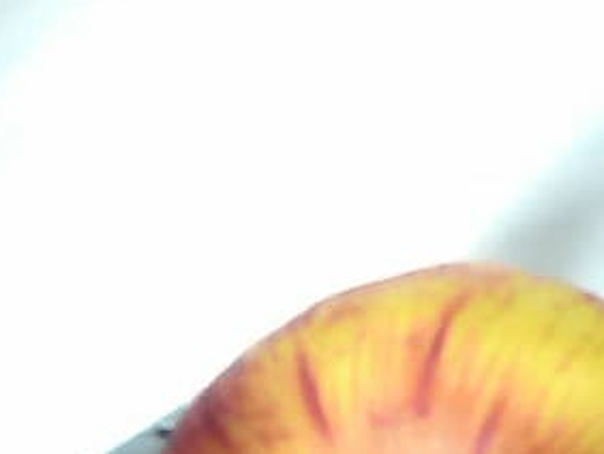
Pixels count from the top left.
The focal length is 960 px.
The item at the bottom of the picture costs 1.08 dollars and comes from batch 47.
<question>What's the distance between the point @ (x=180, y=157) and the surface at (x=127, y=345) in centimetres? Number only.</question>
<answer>3.9</answer>
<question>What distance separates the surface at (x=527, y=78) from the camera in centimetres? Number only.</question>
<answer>16.7</answer>
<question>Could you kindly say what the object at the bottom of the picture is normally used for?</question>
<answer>It is normally eaten as food.</answer>
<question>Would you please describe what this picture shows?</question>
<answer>A close-up of the top of a rounded yellow fruit with red streaks, resembling an apple, against a very bright, mostly white background.</answer>
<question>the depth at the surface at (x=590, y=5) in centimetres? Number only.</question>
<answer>15.6</answer>
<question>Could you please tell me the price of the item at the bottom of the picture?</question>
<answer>1.08 dollars</answer>
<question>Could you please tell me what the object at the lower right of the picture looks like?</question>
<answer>A streaked yellow and red fruit, like an apple</answer>
